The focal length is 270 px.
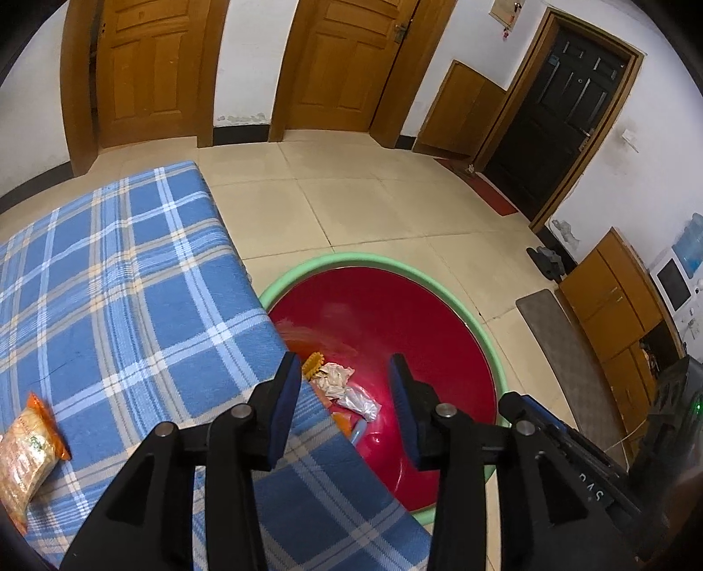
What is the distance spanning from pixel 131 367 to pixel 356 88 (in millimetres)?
2124

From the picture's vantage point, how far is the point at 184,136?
1320 mm

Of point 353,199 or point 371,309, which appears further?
point 353,199

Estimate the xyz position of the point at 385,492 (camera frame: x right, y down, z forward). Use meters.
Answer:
(0.022, 0.117, 0.123)

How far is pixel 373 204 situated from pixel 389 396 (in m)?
1.086

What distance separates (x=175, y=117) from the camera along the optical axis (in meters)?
1.177

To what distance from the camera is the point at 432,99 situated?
5.213 ft

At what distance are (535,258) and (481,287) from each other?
760 millimetres

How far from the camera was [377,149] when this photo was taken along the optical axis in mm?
1781

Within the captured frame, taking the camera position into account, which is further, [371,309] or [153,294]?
[371,309]

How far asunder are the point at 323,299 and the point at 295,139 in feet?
5.435

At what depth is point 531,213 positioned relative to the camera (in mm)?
1912

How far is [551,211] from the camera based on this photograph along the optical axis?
1.637m

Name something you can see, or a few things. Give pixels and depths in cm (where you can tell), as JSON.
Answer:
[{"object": "blue plaid table", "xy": [110, 286]}, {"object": "dark door", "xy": [558, 110]}, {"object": "grey mat", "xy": [554, 325], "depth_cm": 115.6}, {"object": "orange snack packet", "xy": [24, 453]}]

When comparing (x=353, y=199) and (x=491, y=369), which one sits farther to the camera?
(x=353, y=199)

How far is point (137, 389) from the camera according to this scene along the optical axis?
0.386 feet

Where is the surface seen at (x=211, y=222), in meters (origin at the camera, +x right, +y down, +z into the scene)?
(-0.121, -0.060, 0.211)

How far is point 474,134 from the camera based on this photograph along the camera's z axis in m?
1.976
